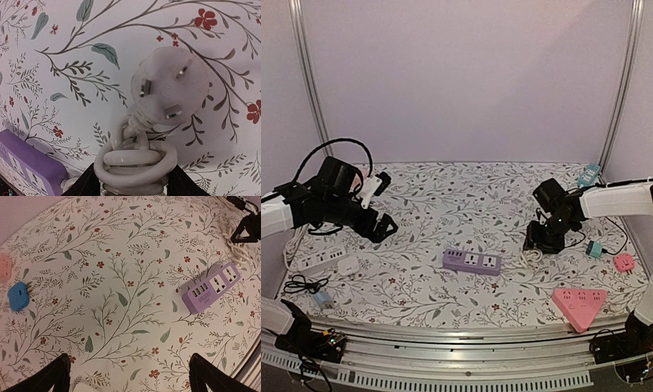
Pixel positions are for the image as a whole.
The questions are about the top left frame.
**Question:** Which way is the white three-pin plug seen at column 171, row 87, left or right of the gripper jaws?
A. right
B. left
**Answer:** A

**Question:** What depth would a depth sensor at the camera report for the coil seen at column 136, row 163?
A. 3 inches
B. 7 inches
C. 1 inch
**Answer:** A

